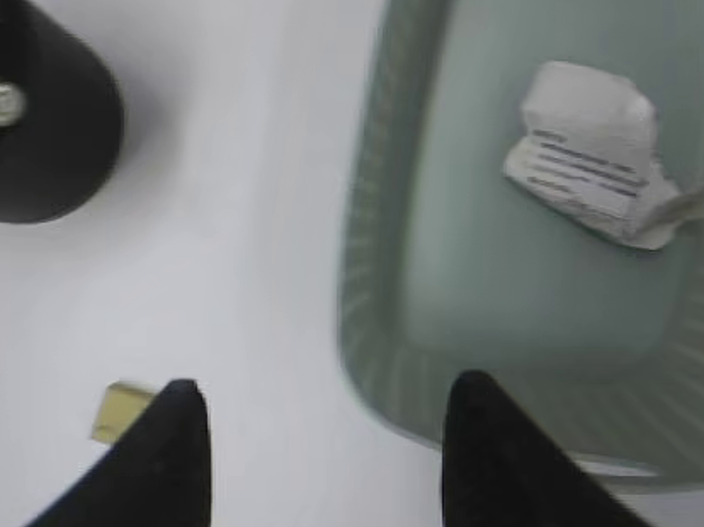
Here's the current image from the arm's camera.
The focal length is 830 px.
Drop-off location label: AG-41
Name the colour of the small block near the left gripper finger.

The small block is yellow.

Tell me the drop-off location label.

The drop-off location label is AG-41.

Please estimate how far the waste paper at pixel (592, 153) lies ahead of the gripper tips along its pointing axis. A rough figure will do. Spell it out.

One hundred ninety-one millimetres

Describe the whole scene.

A greenish-grey container with a crumpled, printed white item in it sits on a white surface. A small yellow block is at the lower left and a dark rounded object is at the upper left. Two black gripper fingers reach in from the bottom edge.

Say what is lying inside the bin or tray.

A crumpled white piece with printed dark lines is lying inside it.

